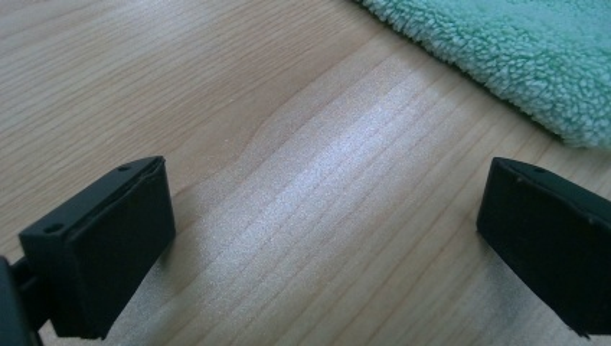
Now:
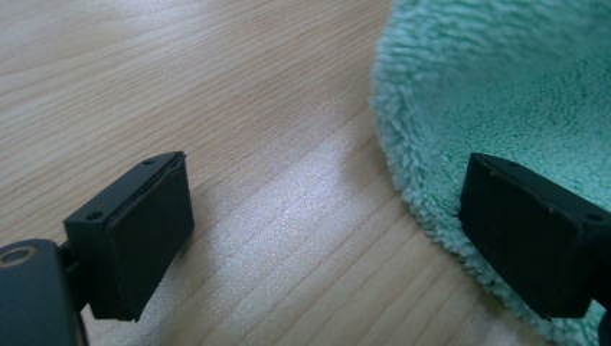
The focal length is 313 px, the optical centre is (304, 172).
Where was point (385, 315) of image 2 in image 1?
[440, 165]
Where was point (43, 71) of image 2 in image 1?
out of view
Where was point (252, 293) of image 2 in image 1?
[326, 151]
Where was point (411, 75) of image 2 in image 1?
out of view
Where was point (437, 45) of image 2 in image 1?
out of view
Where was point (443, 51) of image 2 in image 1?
out of view
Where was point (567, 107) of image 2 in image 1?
out of view
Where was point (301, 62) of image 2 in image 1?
out of view
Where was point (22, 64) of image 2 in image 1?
out of view
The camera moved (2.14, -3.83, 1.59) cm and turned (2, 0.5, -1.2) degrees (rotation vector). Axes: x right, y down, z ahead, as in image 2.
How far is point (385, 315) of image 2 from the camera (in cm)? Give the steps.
In image 1: (440, 165)
Lens distortion: small
Corrected for the turn = (440, 165) rotated by (-2, -0.5, 1.2) degrees = (437, 179)
Shift in y = 179 - 315 = -136 px
Pixels from centre = 179 - 172 = 7 px
Depth = (focal length × move down - pixels from centre × move ahead) / shift = (313 × (-3.83) - 7 × 1.59) / (-136) = (-1198.79 - 11.13) / (-136) = -1209.92 / (-136) = 8.9 cm
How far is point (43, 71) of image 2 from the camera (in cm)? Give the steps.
In image 1: out of view, so can't triangulate
Depth by eye ≈ 12.1 cm
